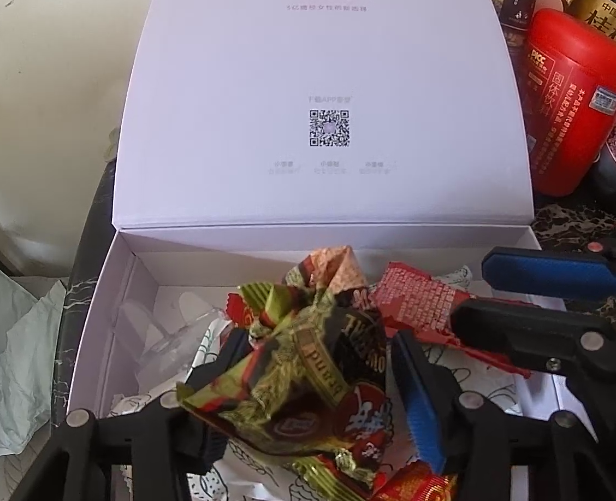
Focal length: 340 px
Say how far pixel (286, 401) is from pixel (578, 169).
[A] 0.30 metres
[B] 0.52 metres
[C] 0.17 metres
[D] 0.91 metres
A
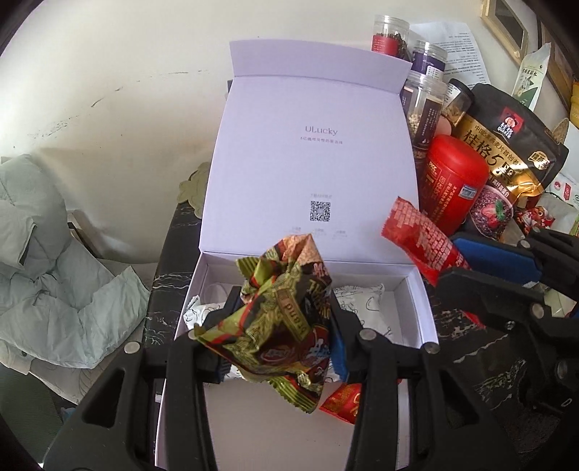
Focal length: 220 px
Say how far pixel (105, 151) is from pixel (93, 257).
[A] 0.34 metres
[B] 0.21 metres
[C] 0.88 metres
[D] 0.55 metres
A
